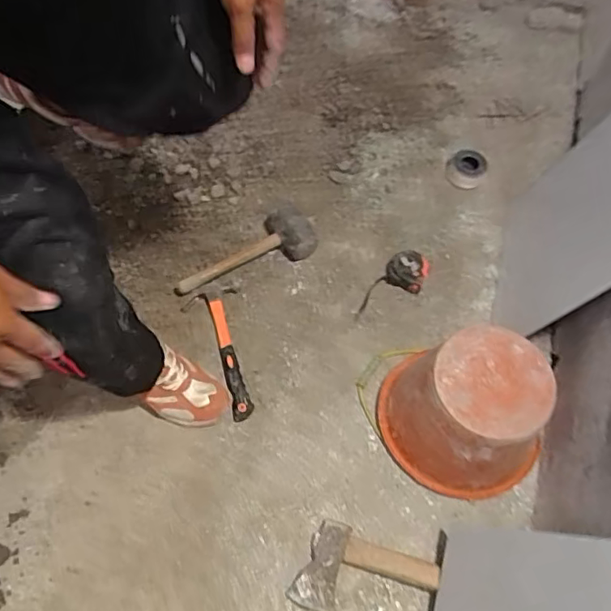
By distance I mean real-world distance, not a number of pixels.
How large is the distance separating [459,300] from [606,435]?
45.8 cm

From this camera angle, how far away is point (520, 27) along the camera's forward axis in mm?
1644

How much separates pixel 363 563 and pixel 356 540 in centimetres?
3.7

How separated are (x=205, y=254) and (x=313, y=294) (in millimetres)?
250

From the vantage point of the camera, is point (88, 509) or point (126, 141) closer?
point (88, 509)

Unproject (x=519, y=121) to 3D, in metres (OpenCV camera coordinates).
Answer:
(0.541, -0.462, 1.461)

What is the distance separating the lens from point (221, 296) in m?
1.135

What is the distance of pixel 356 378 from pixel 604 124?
0.707 meters

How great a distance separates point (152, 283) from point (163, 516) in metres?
0.476

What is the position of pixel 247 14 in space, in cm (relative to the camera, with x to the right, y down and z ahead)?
(-5.6, -28.3, 57.8)

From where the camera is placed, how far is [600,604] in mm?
742

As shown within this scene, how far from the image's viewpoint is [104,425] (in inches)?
39.44

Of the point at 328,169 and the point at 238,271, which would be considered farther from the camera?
the point at 328,169

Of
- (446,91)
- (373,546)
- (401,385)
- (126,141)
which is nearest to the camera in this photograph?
(373,546)

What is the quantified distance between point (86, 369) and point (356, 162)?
84.4 cm

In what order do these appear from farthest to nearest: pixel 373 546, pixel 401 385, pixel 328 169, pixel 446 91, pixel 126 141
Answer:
pixel 446 91, pixel 328 169, pixel 126 141, pixel 401 385, pixel 373 546

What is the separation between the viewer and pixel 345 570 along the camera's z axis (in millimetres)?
877

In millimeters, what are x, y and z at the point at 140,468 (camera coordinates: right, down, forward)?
(-288, 287, 958)

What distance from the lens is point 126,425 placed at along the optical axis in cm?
100.5

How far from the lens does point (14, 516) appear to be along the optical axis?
36.17 inches

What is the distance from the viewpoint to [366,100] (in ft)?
4.861

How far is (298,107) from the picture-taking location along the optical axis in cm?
146.1

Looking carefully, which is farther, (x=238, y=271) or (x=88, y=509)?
(x=238, y=271)
